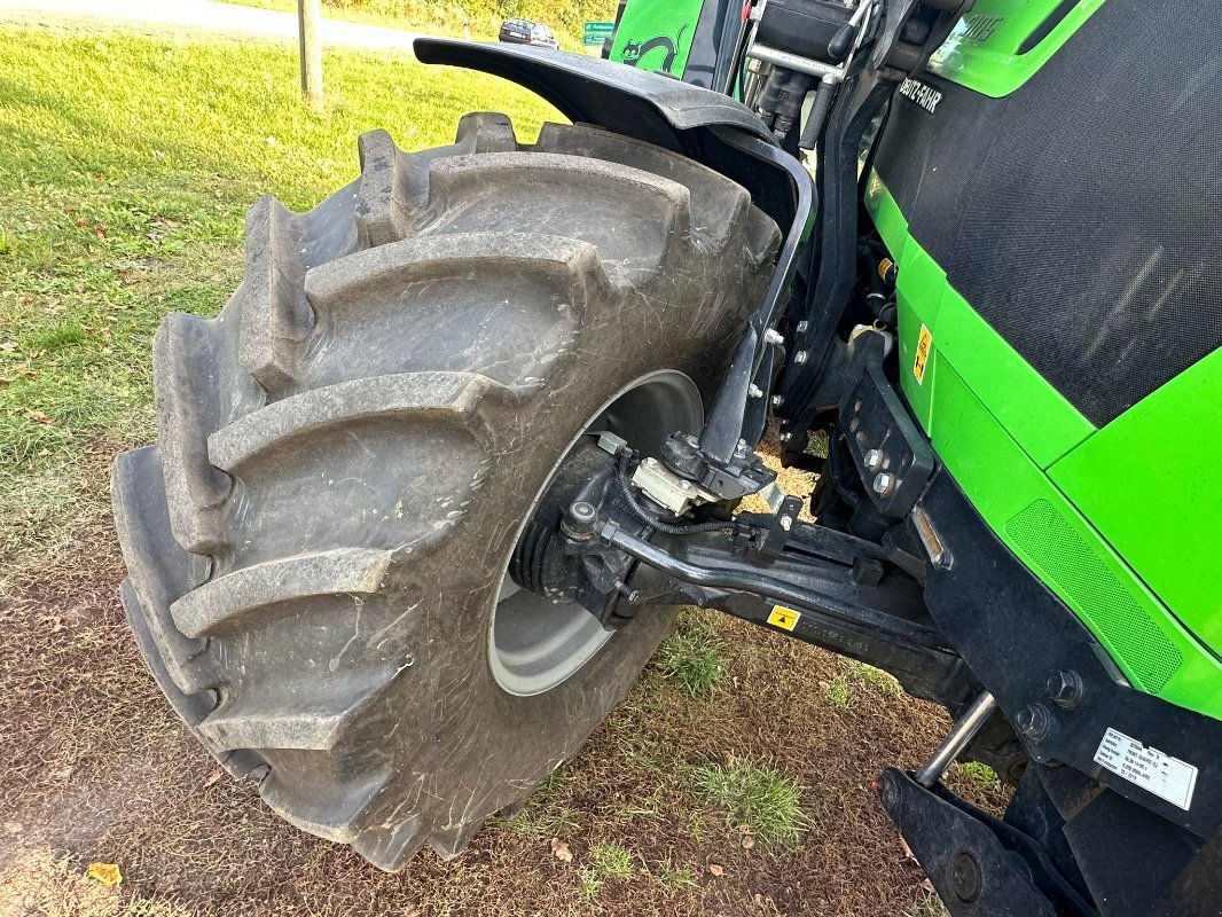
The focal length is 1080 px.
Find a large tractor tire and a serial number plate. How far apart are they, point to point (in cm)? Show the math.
Large tractor tire: at (420, 469), depth ≈ 158.9 cm
Serial number plate: at (1148, 768), depth ≈ 143.3 cm
Gap across the image ≈ 107.3 cm
Depth gap = 158.9 − 143.3 = 15.6 cm
Straight-line distance = √(gap across the image² + depth gap²) = √(107.3² + 15.6²) = 108.4 cm
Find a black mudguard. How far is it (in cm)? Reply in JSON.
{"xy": [697, 141], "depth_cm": 213.5}
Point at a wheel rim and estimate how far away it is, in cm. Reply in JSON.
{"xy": [573, 628], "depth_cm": 239.6}
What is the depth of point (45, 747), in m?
2.30
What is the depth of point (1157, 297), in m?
1.45
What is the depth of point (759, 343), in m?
1.96
